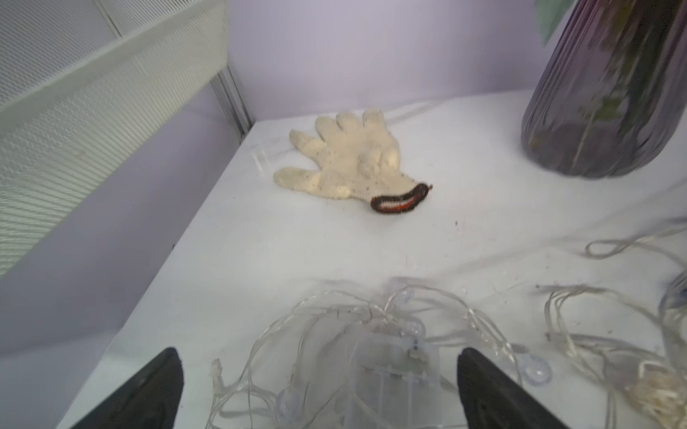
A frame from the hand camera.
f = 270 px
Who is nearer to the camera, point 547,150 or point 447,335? point 447,335
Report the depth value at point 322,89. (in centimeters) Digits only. 44.9
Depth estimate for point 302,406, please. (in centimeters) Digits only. 17.7
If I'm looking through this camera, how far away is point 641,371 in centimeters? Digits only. 15.2
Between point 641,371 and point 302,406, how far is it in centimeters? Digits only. 18.4
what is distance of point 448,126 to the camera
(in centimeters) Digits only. 35.2
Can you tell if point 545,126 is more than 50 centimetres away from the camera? No
